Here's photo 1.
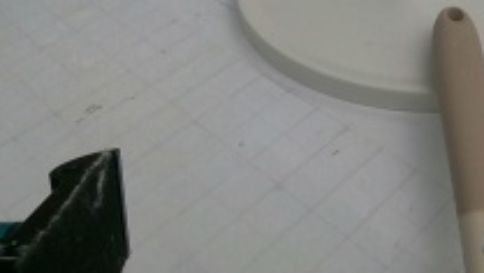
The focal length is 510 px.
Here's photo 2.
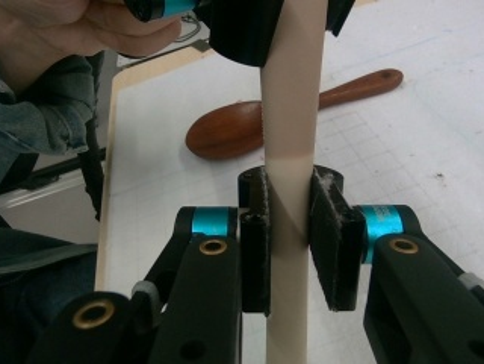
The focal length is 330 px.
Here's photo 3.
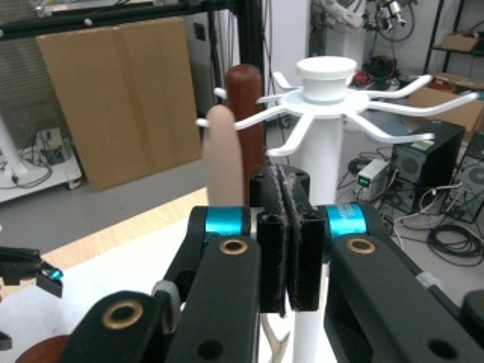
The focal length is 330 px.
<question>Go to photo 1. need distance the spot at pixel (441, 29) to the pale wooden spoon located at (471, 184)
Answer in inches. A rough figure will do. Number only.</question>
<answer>4</answer>
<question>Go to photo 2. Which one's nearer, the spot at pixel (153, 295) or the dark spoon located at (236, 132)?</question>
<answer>spot at pixel (153, 295)</answer>
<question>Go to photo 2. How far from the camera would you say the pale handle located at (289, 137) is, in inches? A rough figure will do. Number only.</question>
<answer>3</answer>
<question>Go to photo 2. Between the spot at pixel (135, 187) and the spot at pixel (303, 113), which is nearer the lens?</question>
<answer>spot at pixel (303, 113)</answer>
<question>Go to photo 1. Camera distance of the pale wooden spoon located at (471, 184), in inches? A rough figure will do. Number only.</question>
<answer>7</answer>
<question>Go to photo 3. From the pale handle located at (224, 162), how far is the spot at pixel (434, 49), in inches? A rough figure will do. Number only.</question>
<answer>123</answer>
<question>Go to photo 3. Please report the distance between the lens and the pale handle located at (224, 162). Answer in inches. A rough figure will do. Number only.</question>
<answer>6</answer>
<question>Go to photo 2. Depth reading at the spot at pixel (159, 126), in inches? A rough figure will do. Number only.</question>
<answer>14</answer>
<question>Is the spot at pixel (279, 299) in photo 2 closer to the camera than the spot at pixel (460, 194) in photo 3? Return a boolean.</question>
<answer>true</answer>
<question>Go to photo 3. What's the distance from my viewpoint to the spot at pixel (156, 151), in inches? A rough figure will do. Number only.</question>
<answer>82</answer>
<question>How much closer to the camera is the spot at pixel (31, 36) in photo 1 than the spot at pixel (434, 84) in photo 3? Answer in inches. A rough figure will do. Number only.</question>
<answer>83</answer>
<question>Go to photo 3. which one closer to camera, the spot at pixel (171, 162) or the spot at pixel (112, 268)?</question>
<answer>spot at pixel (112, 268)</answer>
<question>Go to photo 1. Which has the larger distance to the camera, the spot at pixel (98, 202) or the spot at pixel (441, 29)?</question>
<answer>spot at pixel (441, 29)</answer>
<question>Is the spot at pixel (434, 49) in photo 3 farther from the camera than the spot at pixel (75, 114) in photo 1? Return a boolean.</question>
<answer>true</answer>
